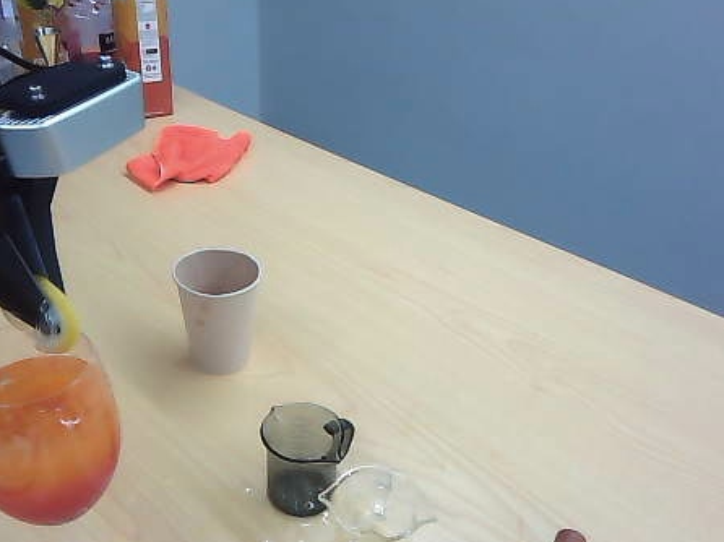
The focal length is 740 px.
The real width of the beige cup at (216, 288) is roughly 2.4 inches.
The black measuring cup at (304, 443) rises 2.5 inches from the tabletop.
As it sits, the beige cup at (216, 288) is 3.7 inches tall.
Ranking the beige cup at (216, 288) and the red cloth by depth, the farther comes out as the red cloth.
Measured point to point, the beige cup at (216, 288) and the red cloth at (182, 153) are 14.8 inches apart.
